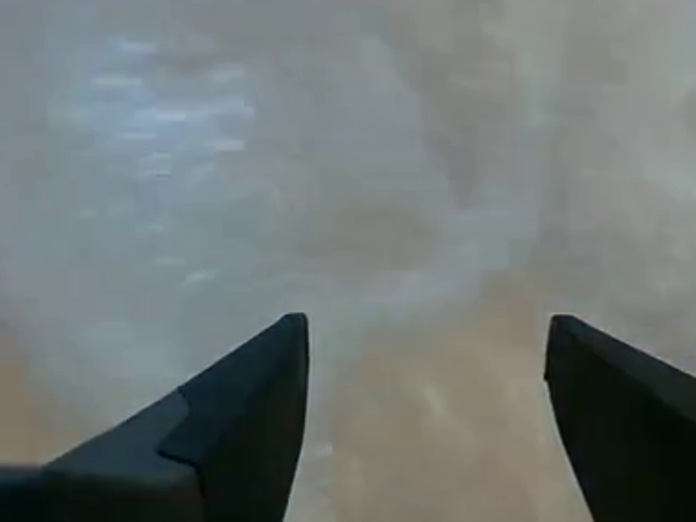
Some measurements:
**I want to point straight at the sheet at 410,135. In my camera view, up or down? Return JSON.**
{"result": "up"}

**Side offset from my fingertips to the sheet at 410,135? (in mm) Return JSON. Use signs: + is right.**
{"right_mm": -5}

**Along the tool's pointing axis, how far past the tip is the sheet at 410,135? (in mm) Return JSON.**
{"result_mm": 84}

